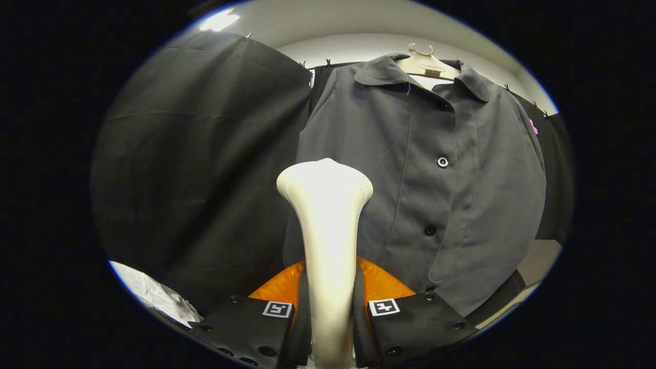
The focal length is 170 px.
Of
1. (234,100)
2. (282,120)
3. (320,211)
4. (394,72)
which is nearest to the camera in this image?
(320,211)

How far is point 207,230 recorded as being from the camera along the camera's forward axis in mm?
542

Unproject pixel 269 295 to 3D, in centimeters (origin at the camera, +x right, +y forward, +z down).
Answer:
(-3.8, 7.8, 7.3)

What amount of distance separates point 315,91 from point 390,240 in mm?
1440

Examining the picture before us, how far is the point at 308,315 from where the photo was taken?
0.06 meters

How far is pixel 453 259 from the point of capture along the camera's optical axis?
169 mm

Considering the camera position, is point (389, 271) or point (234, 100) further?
point (234, 100)

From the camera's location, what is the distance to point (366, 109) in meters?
0.24

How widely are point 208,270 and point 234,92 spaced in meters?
0.96

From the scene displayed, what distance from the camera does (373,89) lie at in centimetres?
22.6

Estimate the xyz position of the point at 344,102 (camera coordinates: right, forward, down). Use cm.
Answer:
(2.0, 25.1, -17.4)

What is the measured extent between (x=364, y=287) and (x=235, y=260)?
0.80 m

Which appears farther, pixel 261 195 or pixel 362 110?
pixel 261 195

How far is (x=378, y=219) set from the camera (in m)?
0.22

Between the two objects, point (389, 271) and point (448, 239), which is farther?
point (389, 271)

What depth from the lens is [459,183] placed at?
0.17 metres

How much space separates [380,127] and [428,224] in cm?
17.1

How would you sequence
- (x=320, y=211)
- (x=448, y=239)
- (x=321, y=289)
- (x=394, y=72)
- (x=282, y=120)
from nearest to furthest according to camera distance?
(x=321, y=289), (x=320, y=211), (x=448, y=239), (x=394, y=72), (x=282, y=120)

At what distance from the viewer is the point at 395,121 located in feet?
0.70

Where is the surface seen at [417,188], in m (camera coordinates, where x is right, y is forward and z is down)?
(0.113, 0.202, -0.004)

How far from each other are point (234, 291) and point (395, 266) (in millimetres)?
862

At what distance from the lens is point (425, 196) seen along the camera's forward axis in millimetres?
196

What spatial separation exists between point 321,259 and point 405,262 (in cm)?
15.4
